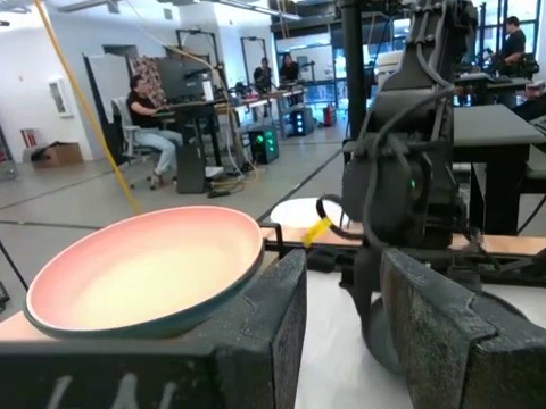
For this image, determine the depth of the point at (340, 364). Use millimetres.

The depth is 420 mm.

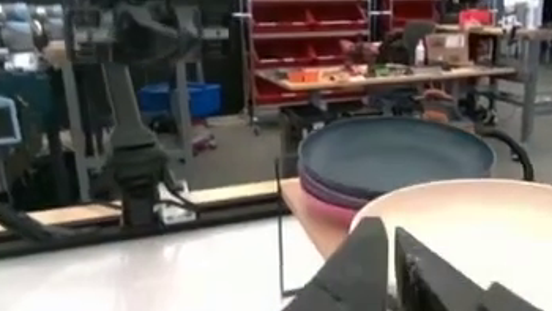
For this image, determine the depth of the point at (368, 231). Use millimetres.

The depth is 95 mm.

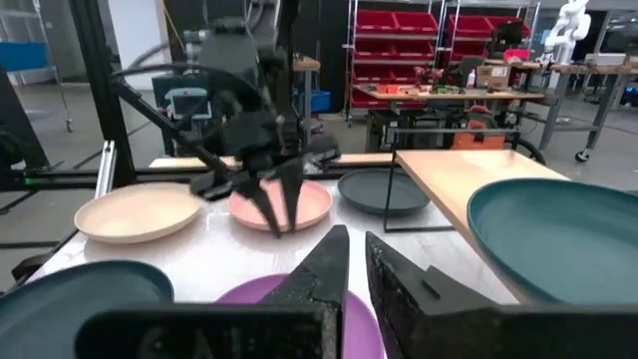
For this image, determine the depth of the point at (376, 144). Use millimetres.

The depth is 3143 mm.

